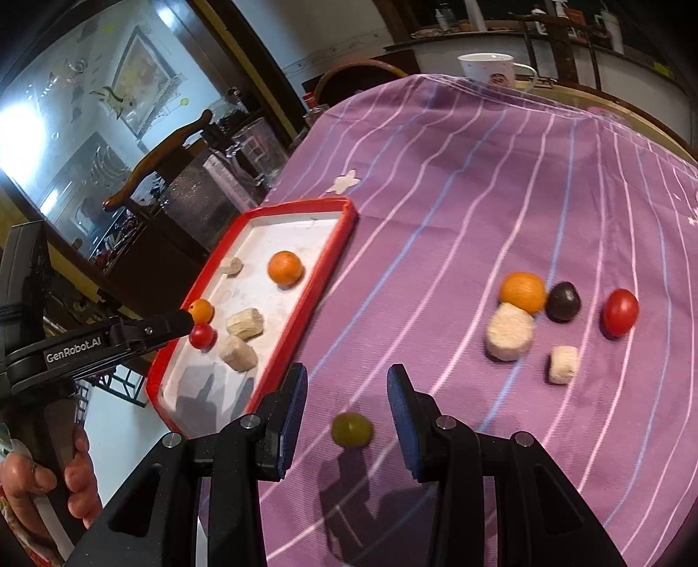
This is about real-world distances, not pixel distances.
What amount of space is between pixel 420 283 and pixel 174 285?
115.9 cm

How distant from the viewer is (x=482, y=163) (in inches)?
10.18

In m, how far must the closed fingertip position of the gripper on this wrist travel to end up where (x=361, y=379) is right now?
0.067

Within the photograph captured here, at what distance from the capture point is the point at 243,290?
0.314m

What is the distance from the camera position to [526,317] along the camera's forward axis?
0.138 metres

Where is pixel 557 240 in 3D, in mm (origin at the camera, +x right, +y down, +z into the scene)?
(183, -52, 173)

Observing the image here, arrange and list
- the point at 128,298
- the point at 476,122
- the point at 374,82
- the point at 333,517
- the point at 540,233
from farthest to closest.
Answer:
the point at 374,82 > the point at 128,298 > the point at 476,122 > the point at 540,233 > the point at 333,517

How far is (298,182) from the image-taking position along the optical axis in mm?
412

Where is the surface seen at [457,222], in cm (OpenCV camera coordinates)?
(10.5, -7.3, 22.9)

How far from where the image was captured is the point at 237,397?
22.9 centimetres

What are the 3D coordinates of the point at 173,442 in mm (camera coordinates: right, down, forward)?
(-52, 43, 61)

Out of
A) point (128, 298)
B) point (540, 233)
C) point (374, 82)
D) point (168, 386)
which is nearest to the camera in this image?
point (540, 233)

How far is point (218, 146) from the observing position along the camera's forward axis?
27.37 inches

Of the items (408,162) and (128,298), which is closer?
(408,162)

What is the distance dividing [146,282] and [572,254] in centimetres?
128.8

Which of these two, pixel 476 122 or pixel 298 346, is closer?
pixel 298 346

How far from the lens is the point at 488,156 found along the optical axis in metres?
0.262

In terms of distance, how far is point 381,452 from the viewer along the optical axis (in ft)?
0.515

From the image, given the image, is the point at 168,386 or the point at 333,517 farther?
the point at 168,386

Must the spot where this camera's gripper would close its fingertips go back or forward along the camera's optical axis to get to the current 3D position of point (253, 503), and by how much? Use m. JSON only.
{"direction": "back", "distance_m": 0.081}

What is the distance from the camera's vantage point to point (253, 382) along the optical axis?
0.760 feet

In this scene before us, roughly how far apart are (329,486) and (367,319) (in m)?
0.134

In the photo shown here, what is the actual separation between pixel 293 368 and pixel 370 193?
0.261 m

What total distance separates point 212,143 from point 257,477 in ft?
3.037

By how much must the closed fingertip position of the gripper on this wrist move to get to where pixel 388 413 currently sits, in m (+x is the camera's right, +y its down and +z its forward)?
(0.029, 0.040, 0.041)

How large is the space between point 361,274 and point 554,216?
7.75 inches

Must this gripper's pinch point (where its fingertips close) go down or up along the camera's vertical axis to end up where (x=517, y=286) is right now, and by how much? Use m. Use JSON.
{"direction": "up", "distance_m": 0.046}
